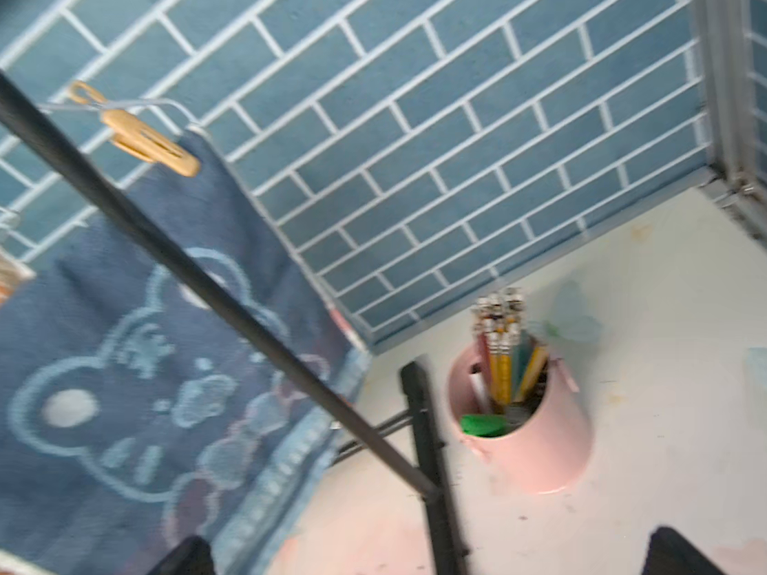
Q: If the wrist turned the camera away from the pencil cup located at x=542, y=454, would it be turning right or left?
A: left
B: right
A: A
Q: In the picture, is moving to the tan clothespin located at x=138, y=139 from the centre a move towards or away from the right edge?
A: away from
B: towards
A: A
Q: In a Cartesian frame with y pointing up over the image, would subtracting the y of the pencil cup located at x=542, y=454 from the y of the tan clothespin located at x=138, y=139 give a negative or positive number?
A: negative
B: positive
A: B
Q: Which direction, as seen by the camera, would carry the pencil cup located at x=542, y=454 away from the tan clothespin located at x=138, y=139 rather than toward it: left or right?
A: left
B: right
A: B
Q: When handing tools across in bottom-to-top image order, which of the pencil cup located at x=542, y=454 or the tan clothespin located at x=138, y=139 passes over first?
A: the tan clothespin
B: the pencil cup
A: B
